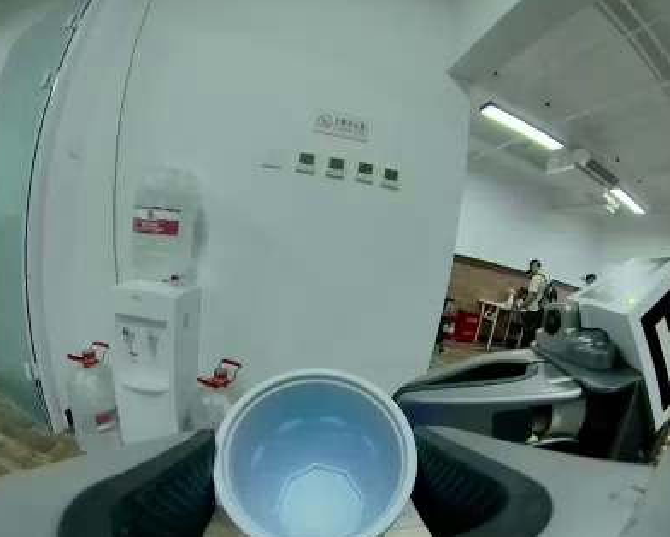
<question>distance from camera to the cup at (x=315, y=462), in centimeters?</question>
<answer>10.4 cm</answer>
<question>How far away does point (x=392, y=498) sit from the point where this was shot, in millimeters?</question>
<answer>79 mm</answer>
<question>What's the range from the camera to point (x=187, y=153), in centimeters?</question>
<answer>106.1 cm</answer>
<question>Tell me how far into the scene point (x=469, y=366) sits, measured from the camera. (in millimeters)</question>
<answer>157 mm</answer>
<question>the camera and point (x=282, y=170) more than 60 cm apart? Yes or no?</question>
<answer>yes</answer>
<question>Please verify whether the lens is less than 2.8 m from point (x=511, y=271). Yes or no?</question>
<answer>no</answer>
